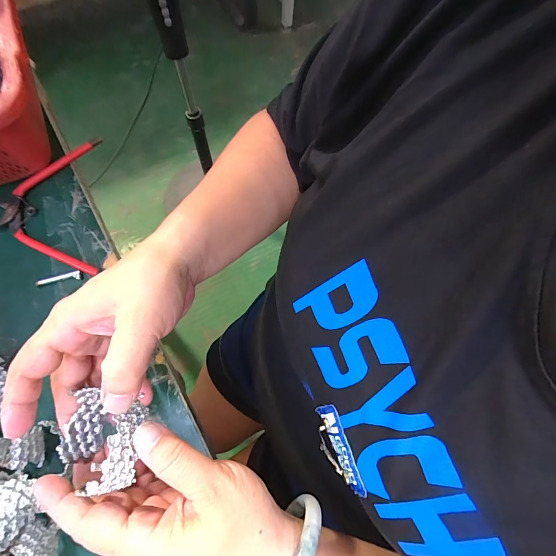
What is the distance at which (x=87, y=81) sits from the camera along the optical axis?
51.67 inches

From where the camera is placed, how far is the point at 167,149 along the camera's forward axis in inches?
48.59

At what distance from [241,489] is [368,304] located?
0.408ft

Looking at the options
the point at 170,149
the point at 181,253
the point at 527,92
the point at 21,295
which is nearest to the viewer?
the point at 527,92

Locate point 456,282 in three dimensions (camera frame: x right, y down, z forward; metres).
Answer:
(0.082, 0.002, 0.151)

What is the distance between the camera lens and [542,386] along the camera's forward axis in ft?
0.429

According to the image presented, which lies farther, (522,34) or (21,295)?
(21,295)

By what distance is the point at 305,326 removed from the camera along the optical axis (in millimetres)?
213

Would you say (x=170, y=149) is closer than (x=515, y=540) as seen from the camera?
No

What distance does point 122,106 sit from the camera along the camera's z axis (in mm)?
1383

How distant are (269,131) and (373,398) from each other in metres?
0.235

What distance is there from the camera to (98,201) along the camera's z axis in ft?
3.570

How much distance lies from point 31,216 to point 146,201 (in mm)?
881

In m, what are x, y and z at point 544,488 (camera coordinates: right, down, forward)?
(0.104, 0.083, 0.128)

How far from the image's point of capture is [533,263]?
0.134 m

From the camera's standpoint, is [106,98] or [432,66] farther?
[106,98]

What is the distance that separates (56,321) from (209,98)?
4.570 feet

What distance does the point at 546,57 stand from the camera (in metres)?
0.129

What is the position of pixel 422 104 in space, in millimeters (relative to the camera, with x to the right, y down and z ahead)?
(68, -82, 157)

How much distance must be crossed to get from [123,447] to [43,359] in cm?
6.7

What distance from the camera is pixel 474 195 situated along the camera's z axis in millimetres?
147

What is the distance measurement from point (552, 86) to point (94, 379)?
288 millimetres

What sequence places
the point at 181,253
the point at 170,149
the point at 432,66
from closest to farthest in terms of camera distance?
the point at 432,66, the point at 181,253, the point at 170,149
